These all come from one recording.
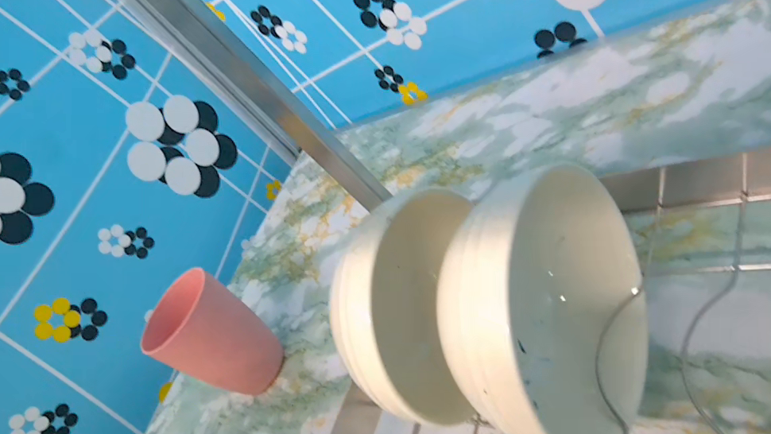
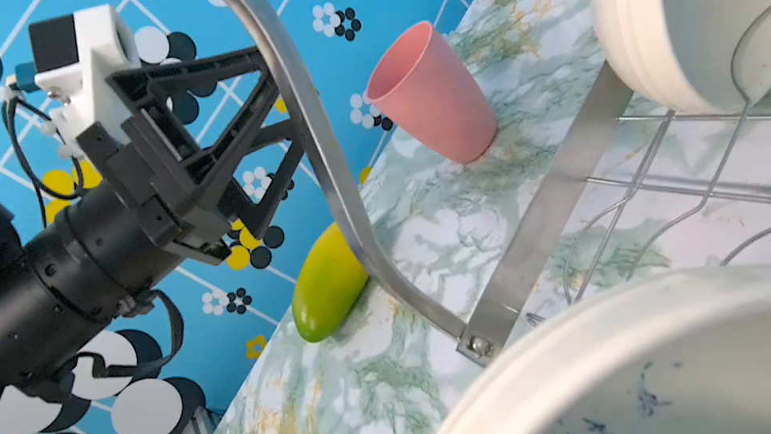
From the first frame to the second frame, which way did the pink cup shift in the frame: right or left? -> Right.
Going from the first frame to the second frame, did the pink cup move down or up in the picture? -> Up.
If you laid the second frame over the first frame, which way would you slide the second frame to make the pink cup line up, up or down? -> Down.
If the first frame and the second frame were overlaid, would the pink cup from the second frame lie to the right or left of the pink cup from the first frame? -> Right.
